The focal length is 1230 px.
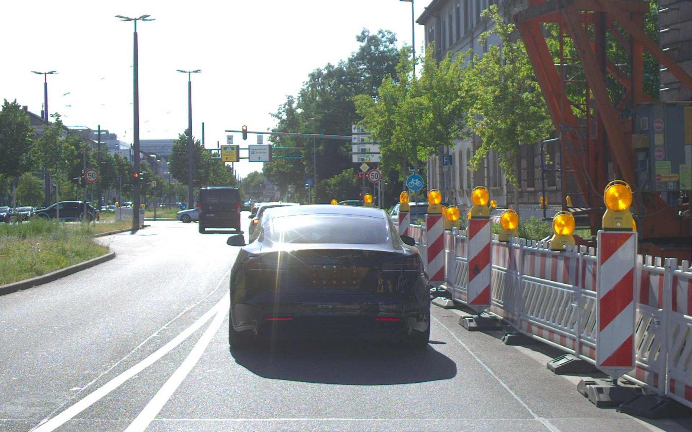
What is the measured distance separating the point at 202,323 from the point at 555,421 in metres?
7.01

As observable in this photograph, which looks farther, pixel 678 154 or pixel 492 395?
pixel 678 154

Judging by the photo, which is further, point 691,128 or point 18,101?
point 18,101

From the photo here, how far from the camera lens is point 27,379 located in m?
10.3

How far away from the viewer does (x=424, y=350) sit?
1198cm

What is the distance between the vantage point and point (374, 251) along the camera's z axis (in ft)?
37.3

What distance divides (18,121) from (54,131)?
993 centimetres

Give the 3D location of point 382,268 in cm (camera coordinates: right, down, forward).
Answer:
(35, 51, 1120)

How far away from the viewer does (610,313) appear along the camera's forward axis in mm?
9288

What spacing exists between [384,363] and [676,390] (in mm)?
3245

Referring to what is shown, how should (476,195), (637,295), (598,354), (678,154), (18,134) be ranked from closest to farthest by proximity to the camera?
(637,295) < (598,354) < (678,154) < (18,134) < (476,195)

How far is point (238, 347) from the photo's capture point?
11798 mm

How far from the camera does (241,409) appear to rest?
8.90 m

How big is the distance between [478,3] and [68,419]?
5439cm

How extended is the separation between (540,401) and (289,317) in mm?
2580

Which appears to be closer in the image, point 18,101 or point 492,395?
point 492,395

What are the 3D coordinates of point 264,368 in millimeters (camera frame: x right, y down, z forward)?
(-719, 1406, 11124)

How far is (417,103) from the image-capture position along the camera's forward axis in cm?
4296

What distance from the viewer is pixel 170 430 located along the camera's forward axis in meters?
8.13

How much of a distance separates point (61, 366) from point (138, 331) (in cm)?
282

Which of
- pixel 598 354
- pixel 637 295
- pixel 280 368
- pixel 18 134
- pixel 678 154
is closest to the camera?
pixel 637 295

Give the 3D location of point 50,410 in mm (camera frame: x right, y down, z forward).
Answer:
(-2100, 1415, 8845)

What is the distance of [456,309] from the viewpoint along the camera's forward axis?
1710cm
